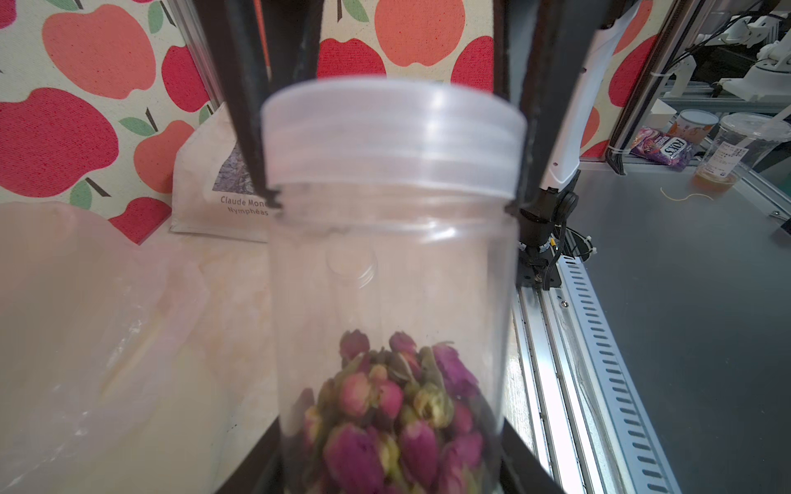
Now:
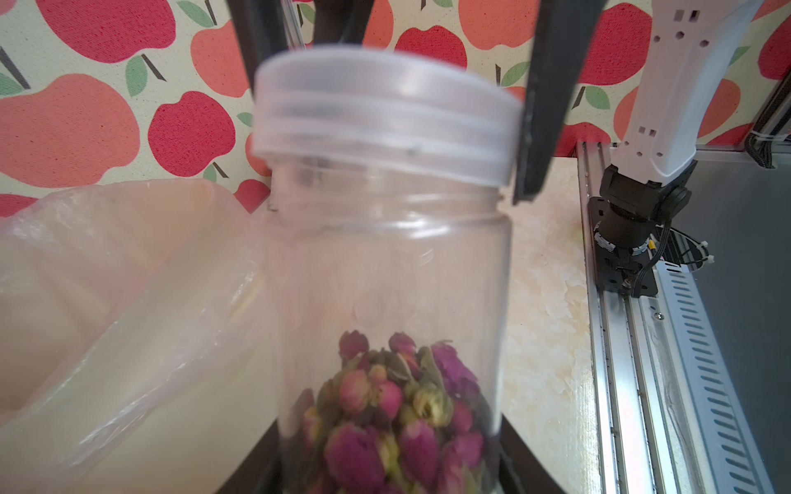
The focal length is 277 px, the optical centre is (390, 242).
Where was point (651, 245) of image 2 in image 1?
[552, 242]
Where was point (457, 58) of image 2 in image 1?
[376, 72]
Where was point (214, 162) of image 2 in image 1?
[87, 177]
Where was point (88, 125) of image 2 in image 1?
out of view
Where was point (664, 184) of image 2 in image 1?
[559, 190]
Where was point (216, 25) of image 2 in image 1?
[83, 9]
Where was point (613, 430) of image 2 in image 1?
[541, 415]
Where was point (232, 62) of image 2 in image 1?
[110, 57]
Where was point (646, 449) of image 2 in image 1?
[568, 426]
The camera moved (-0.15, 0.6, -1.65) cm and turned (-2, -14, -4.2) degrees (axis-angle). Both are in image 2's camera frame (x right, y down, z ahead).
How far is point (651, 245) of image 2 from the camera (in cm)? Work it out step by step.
Same point in image 1: (552, 242)
Lens distortion: small
Without the rotation = (552, 242) rotated by (2, 14, 4.2) degrees = (660, 248)
Disparity in x = 660 − 651 = 9 px, too small to triangulate
Depth by eye ≈ 41.0 cm
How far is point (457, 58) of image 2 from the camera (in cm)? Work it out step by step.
Same point in image 1: (376, 72)
Lens distortion: small, but non-square pixels can throw off triangulation
Depth by eye ≈ 64.0 cm
